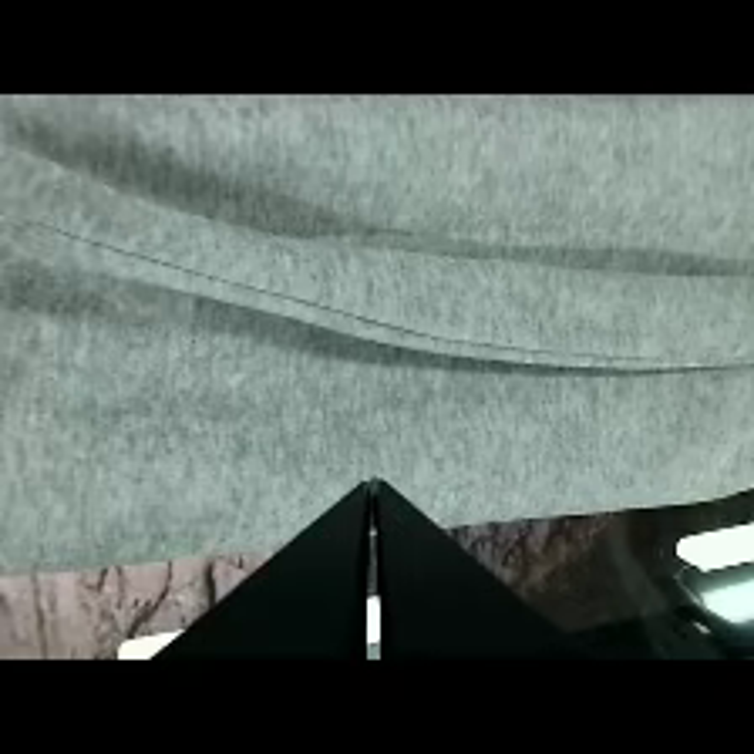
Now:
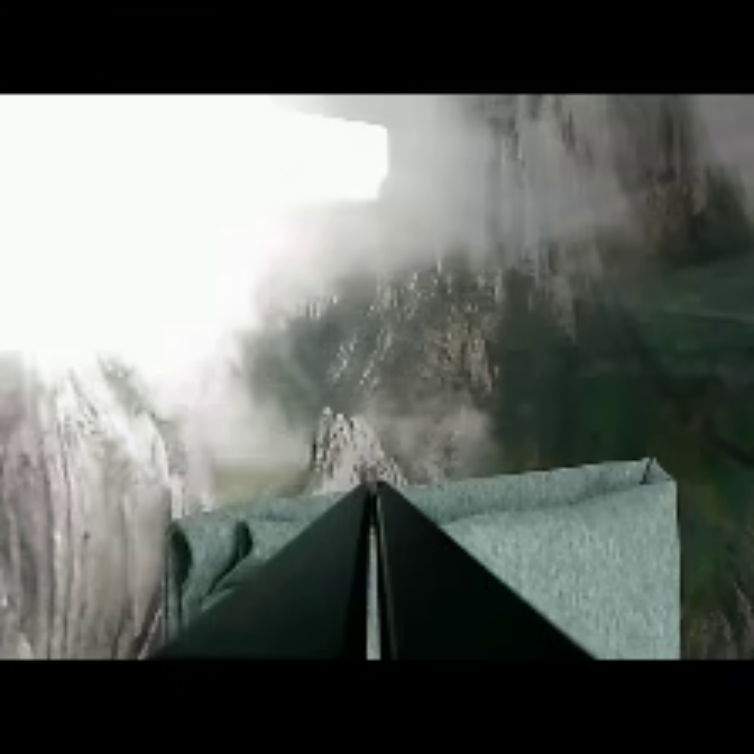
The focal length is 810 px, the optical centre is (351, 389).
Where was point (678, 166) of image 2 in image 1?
out of view
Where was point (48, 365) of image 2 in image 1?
out of view
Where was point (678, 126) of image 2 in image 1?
out of view
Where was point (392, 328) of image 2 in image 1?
out of view
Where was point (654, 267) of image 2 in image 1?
out of view
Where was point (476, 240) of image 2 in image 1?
out of view
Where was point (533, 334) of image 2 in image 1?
out of view
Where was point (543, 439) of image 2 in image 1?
out of view
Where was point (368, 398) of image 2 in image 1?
out of view
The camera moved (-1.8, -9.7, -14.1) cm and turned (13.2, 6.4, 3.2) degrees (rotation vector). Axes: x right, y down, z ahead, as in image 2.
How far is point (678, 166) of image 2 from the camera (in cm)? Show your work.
Match in image 1: out of view, so can't triangulate
Depth ~ 52.1 cm
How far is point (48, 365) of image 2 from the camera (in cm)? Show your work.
Match in image 1: out of view, so can't triangulate
Depth ~ 34.3 cm
